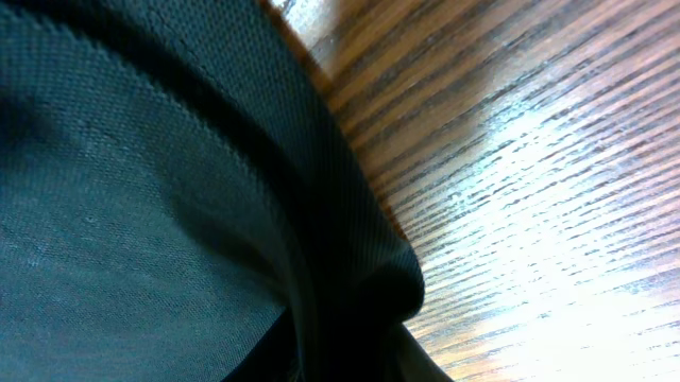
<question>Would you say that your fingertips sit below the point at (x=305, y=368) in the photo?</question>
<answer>No.</answer>
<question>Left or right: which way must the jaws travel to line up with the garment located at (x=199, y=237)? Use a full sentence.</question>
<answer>The side of the gripper that the garment is on is the left.</answer>
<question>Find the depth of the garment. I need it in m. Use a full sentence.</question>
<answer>From where the picture was taken, the garment is about 0.078 m away.</answer>
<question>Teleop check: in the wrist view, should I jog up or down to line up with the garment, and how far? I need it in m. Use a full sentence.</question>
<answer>The TCP, moving up or down in the tool frame to center on the garment, needs to go 0.029 m up.</answer>
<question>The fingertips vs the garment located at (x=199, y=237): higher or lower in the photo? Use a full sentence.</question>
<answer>The fingertips are lower in the photo.</answer>
